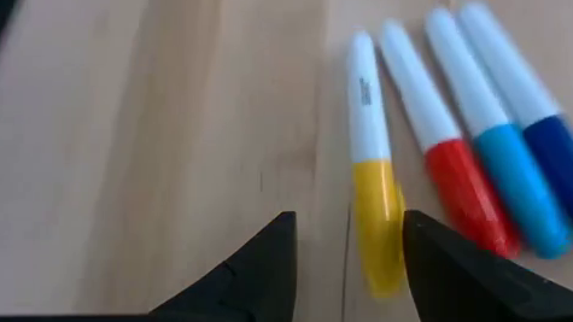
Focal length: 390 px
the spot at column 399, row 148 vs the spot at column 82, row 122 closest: The spot at column 399, row 148.
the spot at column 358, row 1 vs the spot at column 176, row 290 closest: The spot at column 176, row 290.
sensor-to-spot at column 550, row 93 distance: 12.1 centimetres.
